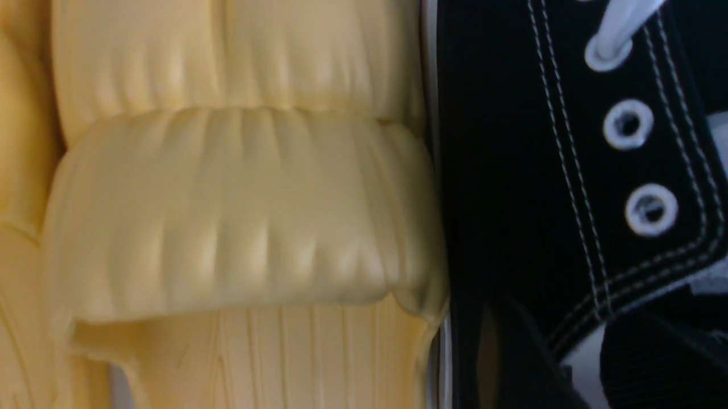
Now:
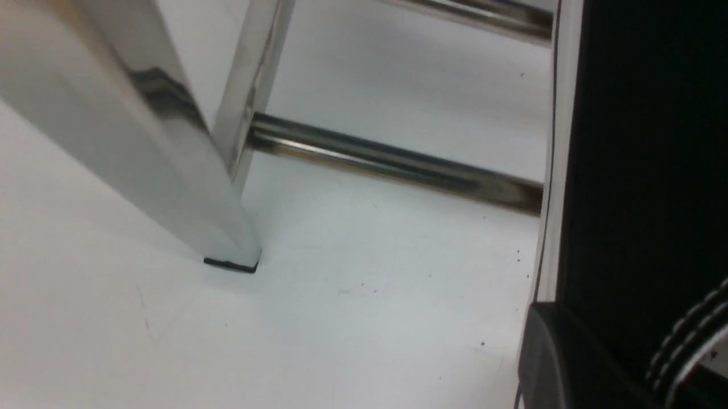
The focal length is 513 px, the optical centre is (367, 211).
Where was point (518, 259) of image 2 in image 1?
out of view
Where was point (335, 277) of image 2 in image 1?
out of view
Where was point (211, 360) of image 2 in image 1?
out of view
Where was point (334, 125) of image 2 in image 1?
out of view
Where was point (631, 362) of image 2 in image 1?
on the gripper
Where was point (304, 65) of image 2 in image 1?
out of view
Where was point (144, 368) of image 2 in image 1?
out of view
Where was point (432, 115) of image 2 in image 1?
out of view
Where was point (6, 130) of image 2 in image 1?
out of view
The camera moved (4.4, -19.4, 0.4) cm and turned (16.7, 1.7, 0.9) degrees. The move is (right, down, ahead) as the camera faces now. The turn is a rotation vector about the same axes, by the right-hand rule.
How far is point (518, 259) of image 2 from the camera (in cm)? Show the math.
Match in image 1: out of view, so can't triangulate
Depth ≈ 23.5 cm
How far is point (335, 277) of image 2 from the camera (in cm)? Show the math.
Match in image 1: out of view, so can't triangulate
Depth ≈ 22.1 cm
